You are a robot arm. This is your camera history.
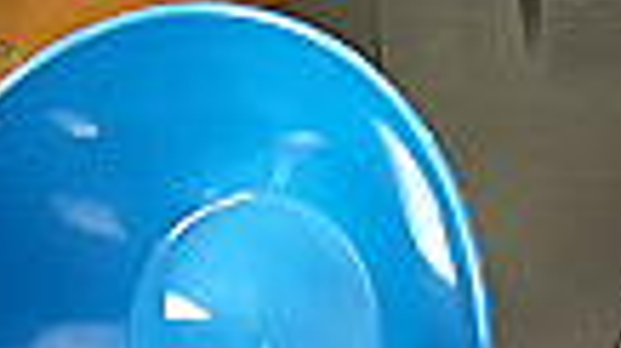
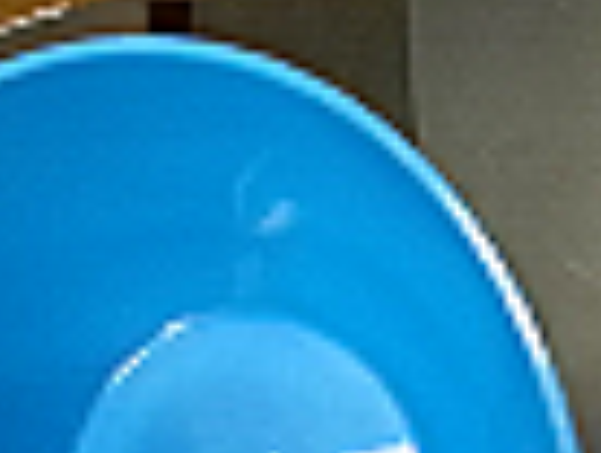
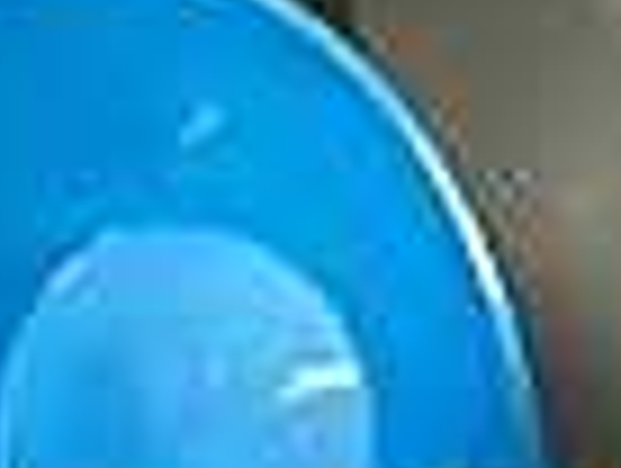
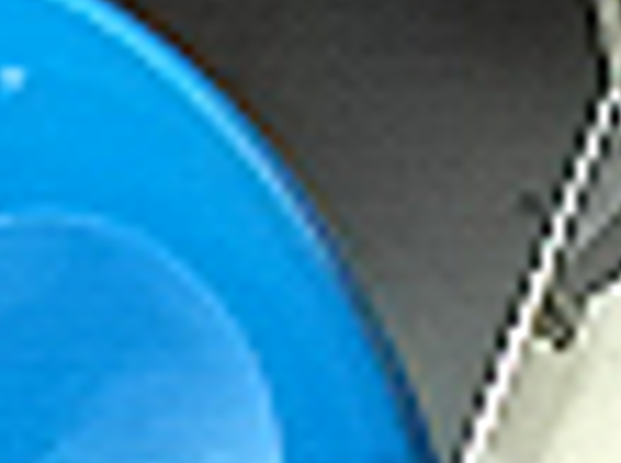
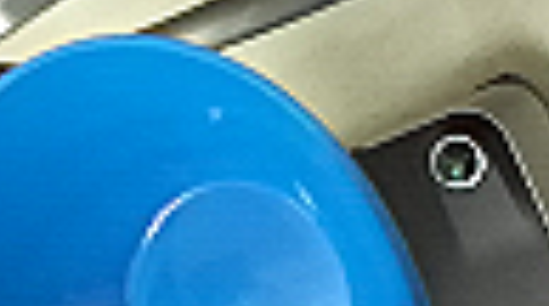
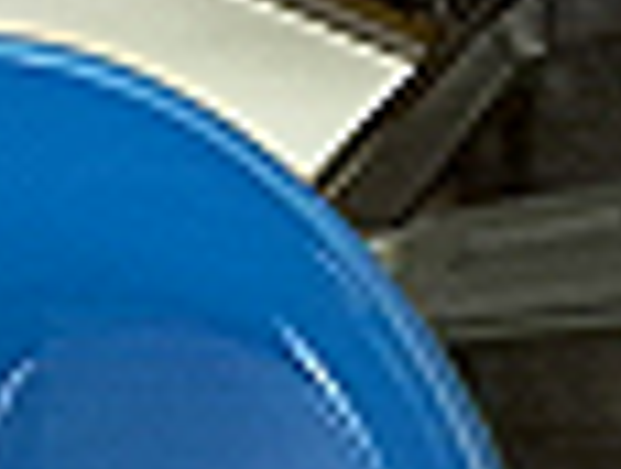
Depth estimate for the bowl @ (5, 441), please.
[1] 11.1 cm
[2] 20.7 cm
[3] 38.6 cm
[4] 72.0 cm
2
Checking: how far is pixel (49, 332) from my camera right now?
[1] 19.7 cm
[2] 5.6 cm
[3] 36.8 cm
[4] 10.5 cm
1
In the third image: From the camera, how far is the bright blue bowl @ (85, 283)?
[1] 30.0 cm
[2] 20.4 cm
2
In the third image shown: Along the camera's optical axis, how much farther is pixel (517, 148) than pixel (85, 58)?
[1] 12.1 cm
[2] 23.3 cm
2
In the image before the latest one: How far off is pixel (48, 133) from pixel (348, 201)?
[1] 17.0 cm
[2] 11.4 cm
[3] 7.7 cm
2
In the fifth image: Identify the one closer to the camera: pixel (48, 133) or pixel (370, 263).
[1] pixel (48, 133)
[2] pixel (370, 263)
2
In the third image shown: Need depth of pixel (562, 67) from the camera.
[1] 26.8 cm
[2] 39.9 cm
2
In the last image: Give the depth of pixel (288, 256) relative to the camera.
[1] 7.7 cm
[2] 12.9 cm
2
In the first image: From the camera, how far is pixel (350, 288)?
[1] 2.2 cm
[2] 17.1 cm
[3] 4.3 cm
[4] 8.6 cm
2
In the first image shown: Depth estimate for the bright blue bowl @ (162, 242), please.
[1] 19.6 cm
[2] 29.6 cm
1
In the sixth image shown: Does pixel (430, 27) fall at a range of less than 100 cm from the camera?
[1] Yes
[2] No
1
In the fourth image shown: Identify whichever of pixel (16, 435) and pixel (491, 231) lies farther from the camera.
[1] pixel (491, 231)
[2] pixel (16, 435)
1
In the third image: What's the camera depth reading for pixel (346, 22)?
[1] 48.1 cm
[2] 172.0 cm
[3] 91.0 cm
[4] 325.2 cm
1
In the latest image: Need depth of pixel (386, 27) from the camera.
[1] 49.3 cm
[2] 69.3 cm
2
